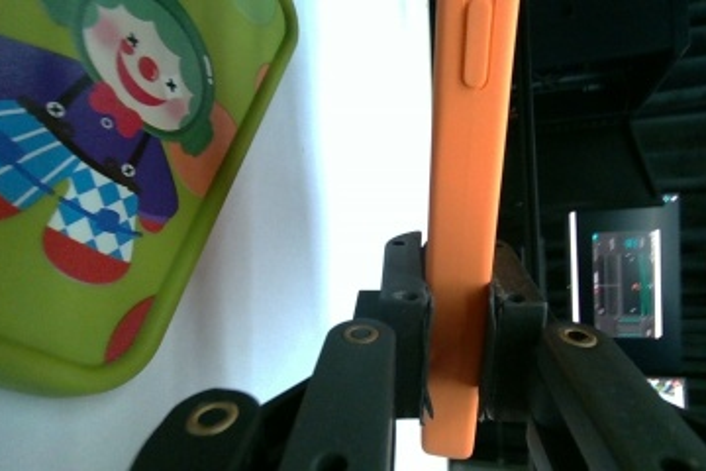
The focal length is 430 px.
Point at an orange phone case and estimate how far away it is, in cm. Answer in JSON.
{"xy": [475, 22], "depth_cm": 6.7}
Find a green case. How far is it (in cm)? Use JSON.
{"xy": [132, 83], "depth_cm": 9.9}
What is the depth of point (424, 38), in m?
0.41
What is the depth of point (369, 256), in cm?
26.3
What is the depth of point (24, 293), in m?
0.08
